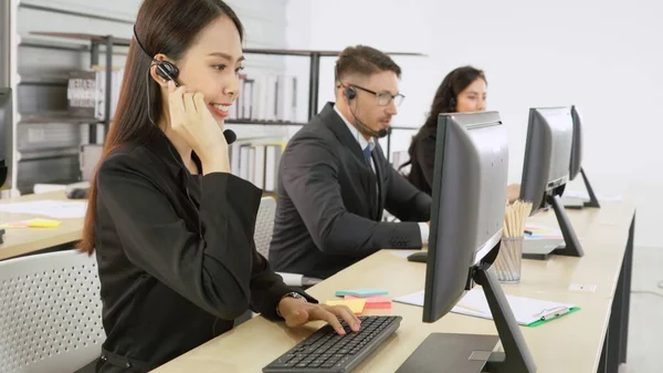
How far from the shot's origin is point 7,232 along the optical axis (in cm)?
276

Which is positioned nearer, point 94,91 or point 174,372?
point 174,372

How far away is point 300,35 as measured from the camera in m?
7.59

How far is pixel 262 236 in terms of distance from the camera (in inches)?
122

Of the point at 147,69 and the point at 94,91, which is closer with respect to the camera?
the point at 147,69

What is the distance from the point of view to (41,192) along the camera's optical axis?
13.0ft

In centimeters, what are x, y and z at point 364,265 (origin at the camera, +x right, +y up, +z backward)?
(9, -21, -233)

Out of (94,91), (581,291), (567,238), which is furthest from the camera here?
(94,91)

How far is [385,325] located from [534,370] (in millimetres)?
302

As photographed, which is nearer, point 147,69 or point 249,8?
point 147,69

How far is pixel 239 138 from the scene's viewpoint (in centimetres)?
682

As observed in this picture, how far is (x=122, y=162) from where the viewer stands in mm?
1539

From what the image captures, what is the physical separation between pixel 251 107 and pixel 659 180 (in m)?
3.45

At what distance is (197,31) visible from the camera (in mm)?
1612

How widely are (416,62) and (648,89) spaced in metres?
1.81

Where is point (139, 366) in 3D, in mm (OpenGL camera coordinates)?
(-344, -323, -1559)

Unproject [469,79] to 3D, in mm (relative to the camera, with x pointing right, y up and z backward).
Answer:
(662, 516, -4180)

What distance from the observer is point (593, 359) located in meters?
1.52

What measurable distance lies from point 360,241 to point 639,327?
2555mm

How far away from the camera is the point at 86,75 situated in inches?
187

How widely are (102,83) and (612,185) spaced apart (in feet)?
13.3

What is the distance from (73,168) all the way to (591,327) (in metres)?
3.92

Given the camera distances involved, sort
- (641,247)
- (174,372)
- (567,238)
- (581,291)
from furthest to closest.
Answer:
1. (641,247)
2. (567,238)
3. (581,291)
4. (174,372)
